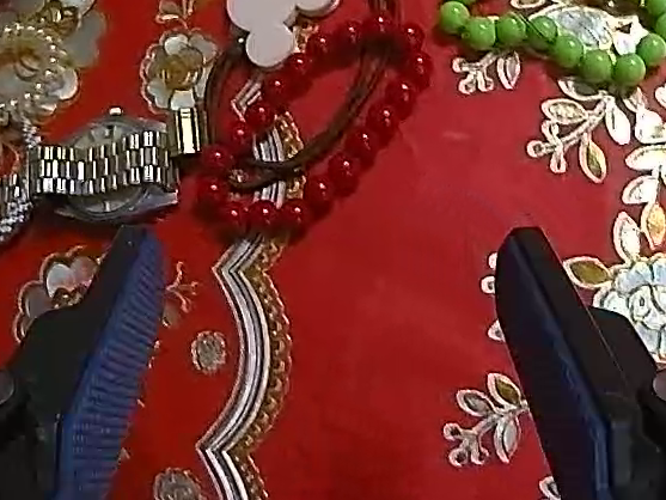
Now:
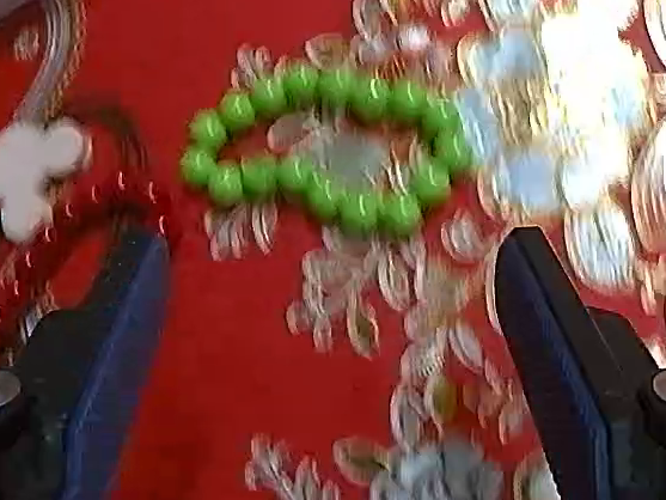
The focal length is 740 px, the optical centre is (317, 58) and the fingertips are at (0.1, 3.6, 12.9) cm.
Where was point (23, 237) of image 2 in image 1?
[271, 64]
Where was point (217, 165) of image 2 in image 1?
[471, 16]
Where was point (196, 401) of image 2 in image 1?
[444, 212]
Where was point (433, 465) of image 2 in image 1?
[645, 278]
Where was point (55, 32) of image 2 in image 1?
out of view
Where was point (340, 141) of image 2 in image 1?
[575, 10]
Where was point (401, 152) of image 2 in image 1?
[624, 26]
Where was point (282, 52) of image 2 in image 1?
out of view
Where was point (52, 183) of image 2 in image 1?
[301, 19]
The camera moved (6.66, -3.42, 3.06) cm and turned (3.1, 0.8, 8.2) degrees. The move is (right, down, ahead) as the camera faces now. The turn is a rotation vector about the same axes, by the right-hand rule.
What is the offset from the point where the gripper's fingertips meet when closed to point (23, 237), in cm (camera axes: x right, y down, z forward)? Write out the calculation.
Same point in image 1: (271, 64)
Lens distortion: too large to triangulate
Depth by eye ≈ 19.1 cm
Right of the camera ≈ -8.2 cm
Down from the camera ≈ 5.0 cm
From the fingertips = (right, down, depth) − fingertips = (-8.2, 5.0, 19.1) − (0.1, 3.6, 12.9) = (-8.3, 1.4, 6.2) cm
Between the fingers? no
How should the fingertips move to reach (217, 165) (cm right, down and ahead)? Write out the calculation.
Same point in image 1: (471, 16)
Lens distortion: small
With the camera's turn undone = (471, 16) rotated by (-3.1, -0.8, -8.2) degrees = (455, 35)
Shift in x = 455 − 217 = 238 px
Pixels from centre = 455 − 317 = 138 px
Depth = (focal length × move right − pixels from centre × move ahead) / shift = (740 × 6.66 − 138 × 3.06) / 238 = (4928.4 − 422.28) / 238 = 4506.12 / 238 = 18.9 cm
Right of the camera = (x − centre x) × depth / focal length = (217 − 317) × 18.9 / 740 = -2.6 cm
Down from the camera = (y − centre y) × depth / focal length = (165 − 58) × 18.9 / 740 = 2.7 cm
From the fingertips = (right, down, depth) − fingertips = (-2.6, 2.7, 18.9) − (0.1, 3.6, 12.9) = (-2.7, -0.9, 6.0) cm
Between the fingers? no
